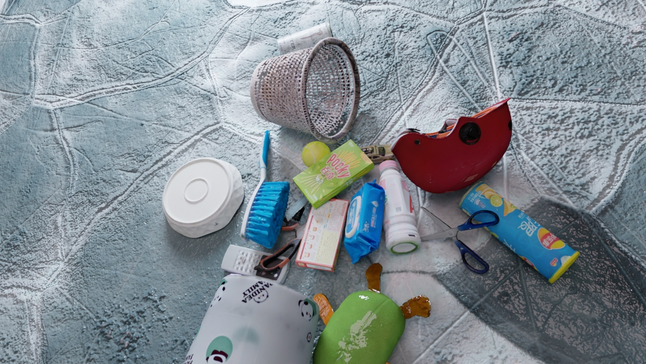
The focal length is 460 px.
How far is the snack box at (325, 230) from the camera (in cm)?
94.6
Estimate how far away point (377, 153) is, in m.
1.00
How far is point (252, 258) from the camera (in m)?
0.97
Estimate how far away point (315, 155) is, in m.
1.01
